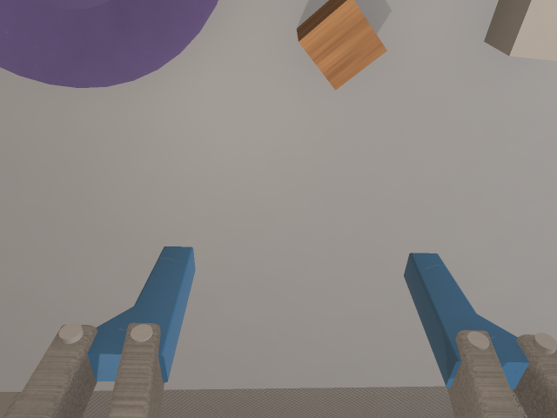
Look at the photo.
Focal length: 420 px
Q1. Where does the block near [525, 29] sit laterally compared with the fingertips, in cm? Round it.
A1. right by 14 centimetres

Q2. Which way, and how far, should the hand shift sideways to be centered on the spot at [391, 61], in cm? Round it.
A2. right by 7 centimetres

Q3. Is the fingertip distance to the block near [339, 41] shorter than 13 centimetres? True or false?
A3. false

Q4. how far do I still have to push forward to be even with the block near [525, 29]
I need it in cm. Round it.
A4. 17 centimetres

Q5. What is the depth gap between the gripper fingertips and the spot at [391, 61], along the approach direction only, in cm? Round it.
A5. 21 centimetres

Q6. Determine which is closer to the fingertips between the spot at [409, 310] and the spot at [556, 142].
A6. the spot at [556, 142]

